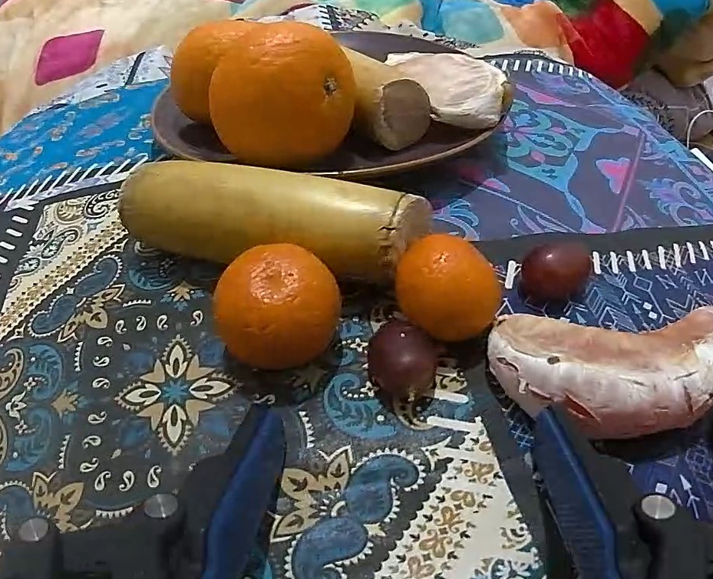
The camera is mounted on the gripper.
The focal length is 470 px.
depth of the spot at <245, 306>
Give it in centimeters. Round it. Roughly 12 cm.
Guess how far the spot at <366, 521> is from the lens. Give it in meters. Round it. Looks like 0.11 m.
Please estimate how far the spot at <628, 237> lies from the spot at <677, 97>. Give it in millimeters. Roughly 661 mm in a straight line.
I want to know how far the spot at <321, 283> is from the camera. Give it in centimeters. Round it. Its depth is about 13 cm.
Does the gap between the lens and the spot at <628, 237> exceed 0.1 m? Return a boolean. true
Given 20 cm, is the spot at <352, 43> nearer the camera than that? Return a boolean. false
